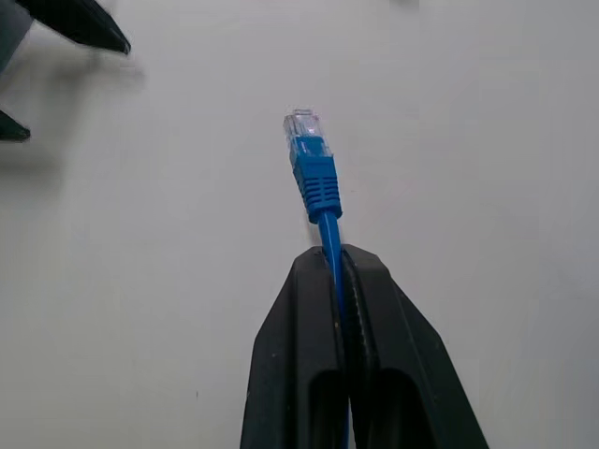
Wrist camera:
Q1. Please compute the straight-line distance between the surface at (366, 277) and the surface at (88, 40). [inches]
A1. 8.0

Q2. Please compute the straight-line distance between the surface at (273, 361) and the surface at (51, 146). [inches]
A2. 6.9

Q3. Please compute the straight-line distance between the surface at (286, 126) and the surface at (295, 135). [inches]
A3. 0.7

